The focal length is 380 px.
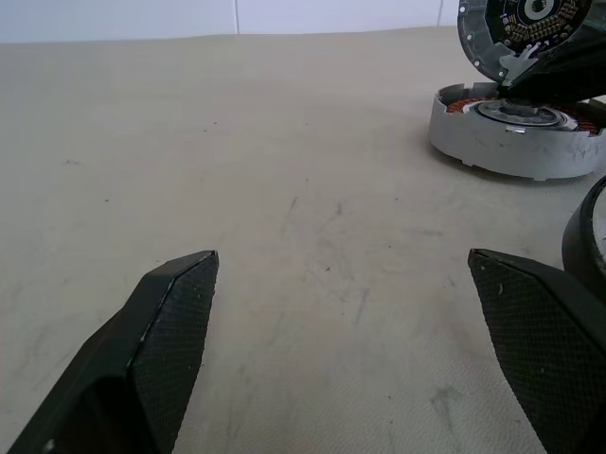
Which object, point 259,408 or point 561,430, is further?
point 259,408

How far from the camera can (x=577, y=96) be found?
0.200 m

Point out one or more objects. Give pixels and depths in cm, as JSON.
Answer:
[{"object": "lid", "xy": [520, 27], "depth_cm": 22.4}]

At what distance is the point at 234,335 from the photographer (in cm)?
11.5

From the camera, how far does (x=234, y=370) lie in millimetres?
105

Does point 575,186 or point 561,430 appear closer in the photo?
point 561,430

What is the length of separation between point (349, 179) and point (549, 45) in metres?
0.154

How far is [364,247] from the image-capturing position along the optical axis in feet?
0.491

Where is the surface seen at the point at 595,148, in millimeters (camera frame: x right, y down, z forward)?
(141, -40, 176)

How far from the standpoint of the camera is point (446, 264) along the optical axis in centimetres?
14.1

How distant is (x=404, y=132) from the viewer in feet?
0.832

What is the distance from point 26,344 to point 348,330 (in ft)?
0.323

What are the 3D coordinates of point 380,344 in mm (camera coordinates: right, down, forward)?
(23, 34, 112)

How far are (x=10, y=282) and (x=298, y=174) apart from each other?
134 millimetres

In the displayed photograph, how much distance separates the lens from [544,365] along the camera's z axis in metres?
0.071

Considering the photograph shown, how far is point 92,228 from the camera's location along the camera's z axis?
6.30 inches

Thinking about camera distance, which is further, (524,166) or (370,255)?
(524,166)

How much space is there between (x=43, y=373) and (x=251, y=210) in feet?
0.322
